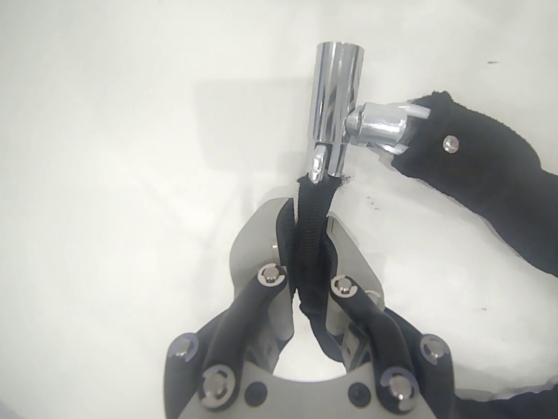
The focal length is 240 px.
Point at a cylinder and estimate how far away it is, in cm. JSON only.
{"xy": [338, 62], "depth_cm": 8.7}
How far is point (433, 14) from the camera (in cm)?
9.0
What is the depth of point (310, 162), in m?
0.104
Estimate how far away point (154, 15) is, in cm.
9.9
